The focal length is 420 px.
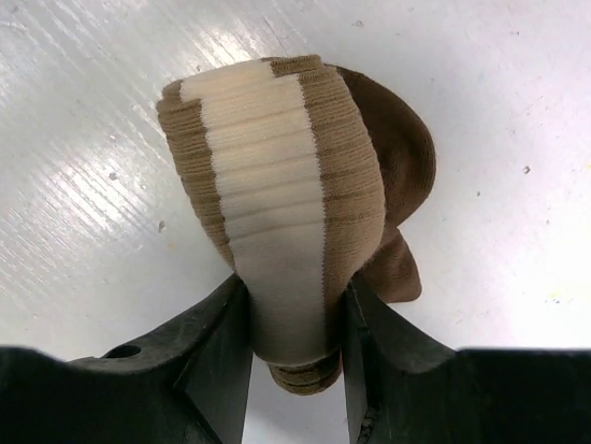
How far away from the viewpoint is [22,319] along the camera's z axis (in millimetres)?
147

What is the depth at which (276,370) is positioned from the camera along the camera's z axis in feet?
0.432

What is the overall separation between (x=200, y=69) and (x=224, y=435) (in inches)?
4.36

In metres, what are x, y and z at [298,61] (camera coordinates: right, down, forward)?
(0.001, -0.038, 0.100)

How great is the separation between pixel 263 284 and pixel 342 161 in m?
0.038

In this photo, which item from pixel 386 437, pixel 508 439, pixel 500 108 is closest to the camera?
pixel 508 439

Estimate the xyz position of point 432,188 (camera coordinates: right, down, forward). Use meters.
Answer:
(0.052, -0.013, 0.158)

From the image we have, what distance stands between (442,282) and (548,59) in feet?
0.316

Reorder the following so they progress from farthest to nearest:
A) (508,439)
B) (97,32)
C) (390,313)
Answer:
(97,32) → (390,313) → (508,439)

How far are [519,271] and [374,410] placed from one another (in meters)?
0.127

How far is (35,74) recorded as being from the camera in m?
0.135

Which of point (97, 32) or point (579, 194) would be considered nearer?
point (97, 32)

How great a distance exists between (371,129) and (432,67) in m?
0.039

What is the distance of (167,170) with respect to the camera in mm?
146

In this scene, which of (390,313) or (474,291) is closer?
(390,313)

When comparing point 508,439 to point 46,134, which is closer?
point 508,439

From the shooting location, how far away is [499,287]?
0.173 metres

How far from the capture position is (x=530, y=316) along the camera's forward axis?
177 mm

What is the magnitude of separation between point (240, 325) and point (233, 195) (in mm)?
38

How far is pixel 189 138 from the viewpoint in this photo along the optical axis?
10.2 cm

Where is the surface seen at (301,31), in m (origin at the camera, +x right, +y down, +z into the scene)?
(0.002, -0.065, 0.144)

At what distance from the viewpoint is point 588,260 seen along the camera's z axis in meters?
0.177

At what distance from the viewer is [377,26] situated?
5.80 inches
